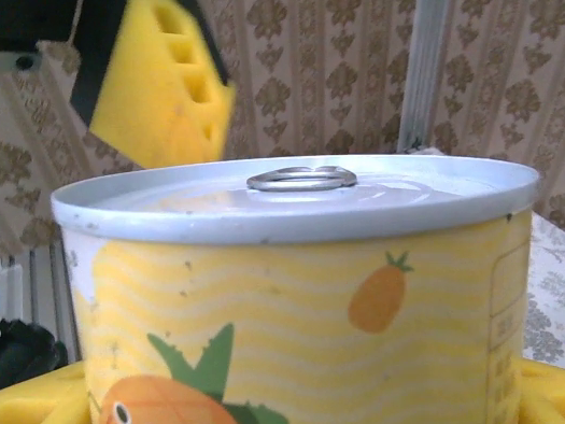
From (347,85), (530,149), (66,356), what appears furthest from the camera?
(347,85)

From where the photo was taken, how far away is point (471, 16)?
71.4cm

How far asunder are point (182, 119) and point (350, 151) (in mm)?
795

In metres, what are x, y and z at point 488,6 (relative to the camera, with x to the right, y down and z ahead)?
(0.341, -0.340, 0.678)

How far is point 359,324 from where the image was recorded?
0.130ft

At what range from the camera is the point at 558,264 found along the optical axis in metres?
0.603

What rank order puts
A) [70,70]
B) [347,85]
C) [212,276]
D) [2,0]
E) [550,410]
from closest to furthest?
[212,276], [550,410], [2,0], [70,70], [347,85]

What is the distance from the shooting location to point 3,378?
0.371 metres

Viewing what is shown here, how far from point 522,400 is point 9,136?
0.686 meters

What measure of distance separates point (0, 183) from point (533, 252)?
2.630ft

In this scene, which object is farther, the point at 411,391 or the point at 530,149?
the point at 530,149

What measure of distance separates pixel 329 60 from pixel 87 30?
0.656 metres

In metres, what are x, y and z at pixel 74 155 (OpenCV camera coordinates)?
(-0.315, -0.086, 0.648)

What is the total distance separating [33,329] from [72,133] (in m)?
0.326

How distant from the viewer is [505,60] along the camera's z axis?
0.683 metres

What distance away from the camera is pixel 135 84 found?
137 mm

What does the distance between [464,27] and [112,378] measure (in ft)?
2.768

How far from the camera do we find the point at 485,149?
2.549 ft

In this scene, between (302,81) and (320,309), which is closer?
(320,309)

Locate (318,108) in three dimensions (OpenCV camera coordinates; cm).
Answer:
(6.8, -19.7, 79.7)

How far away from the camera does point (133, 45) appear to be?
0.133 m

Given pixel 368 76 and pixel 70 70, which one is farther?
pixel 368 76

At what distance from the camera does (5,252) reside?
0.684 metres
